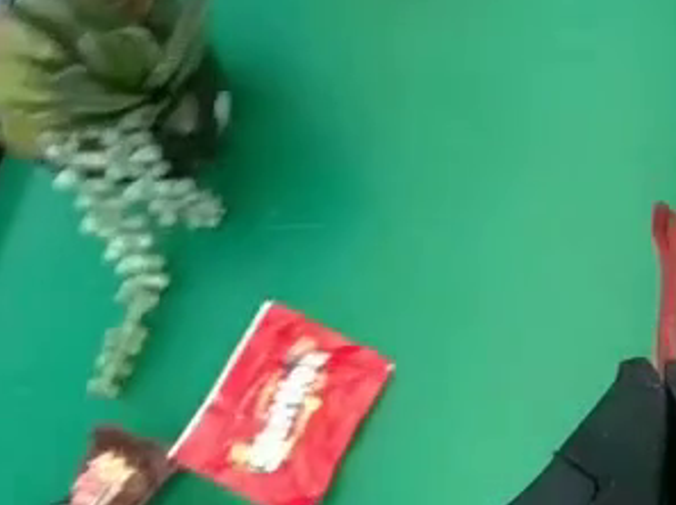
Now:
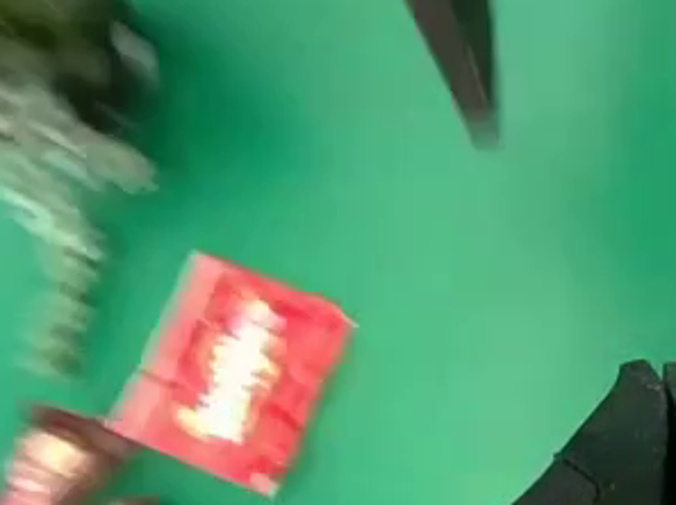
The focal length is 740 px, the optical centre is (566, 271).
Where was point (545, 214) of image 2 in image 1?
[581, 272]
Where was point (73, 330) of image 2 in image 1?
[133, 353]
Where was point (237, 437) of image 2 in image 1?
[277, 466]
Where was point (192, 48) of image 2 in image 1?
[262, 98]
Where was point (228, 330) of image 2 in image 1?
[277, 363]
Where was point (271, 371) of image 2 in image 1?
[312, 405]
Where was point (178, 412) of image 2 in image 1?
[224, 439]
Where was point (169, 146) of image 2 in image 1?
[237, 184]
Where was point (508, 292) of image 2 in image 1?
[543, 343]
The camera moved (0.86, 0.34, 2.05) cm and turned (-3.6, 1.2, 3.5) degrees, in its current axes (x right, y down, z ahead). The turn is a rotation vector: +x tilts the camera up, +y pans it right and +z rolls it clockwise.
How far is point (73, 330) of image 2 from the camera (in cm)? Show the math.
Same point in image 1: (133, 353)
Lens distortion: small
Corrected for the turn = (133, 353) rotated by (3.6, -1.2, -3.5) degrees = (119, 334)
Parallax in x = 119 - 73 = 46 px
Pixels from centre = 119 - 566 = -447 px
Depth = (focal length × move right - pixels from centre × move ahead) / parallax = (740 × 0.86 - (-447) × 2.05) / 46 = (636.4 - (-916.35)) / 46 = 1552.75 / 46 = 33.8 cm
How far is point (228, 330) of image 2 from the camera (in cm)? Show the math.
Same point in image 1: (277, 363)
Lens distortion: small
Corrected for the turn = (277, 363) rotated by (3.6, -1.2, -3.5) degrees = (266, 335)
Parallax in x = 266 - 228 = 38 px
Pixels from centre = 266 - 566 = -300 px
Depth = (focal length × move right - pixels from centre × move ahead) / parallax = (740 × 0.86 - (-300) × 2.05) / 38 = (636.4 - (-615)) / 38 = 1251.4 / 38 = 32.9 cm
